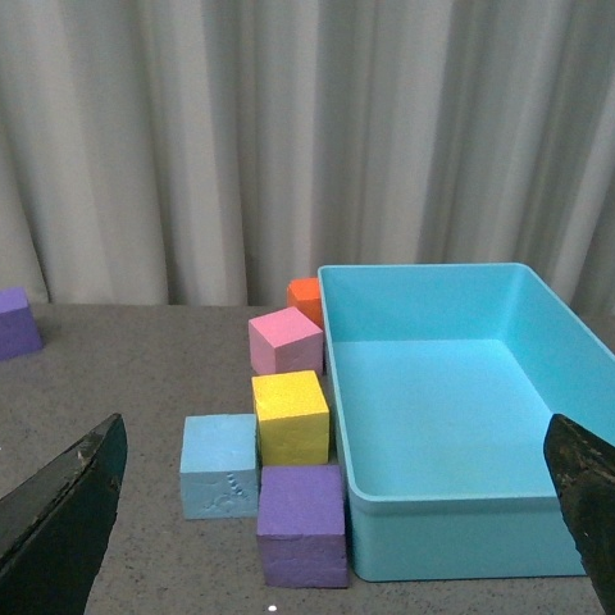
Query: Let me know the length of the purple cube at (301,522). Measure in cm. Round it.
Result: 8
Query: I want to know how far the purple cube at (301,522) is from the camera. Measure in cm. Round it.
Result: 34
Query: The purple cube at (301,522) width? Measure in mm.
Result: 57
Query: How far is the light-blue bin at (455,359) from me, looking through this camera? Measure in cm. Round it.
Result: 60
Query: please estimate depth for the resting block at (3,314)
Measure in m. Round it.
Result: 0.58
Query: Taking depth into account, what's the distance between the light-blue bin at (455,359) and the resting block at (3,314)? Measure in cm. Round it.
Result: 52
